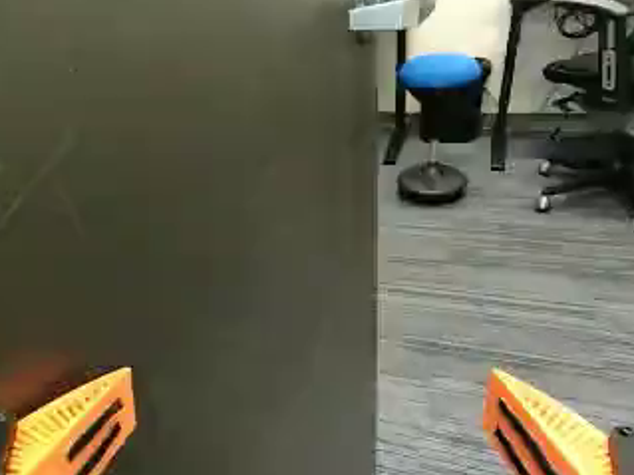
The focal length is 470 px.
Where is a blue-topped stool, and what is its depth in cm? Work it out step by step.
Position in the image: (446, 84)
Opposite edges: (444, 54), (444, 203)
Apparent size = 203 − 54 = 149 px
Physical size ≈ 61.1 cm
Depth = focal length × physical size / apparent size = 470 × 61.1 / 149 = 192.7 cm
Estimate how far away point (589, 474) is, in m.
0.122
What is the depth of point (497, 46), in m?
2.599
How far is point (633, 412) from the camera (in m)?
1.176
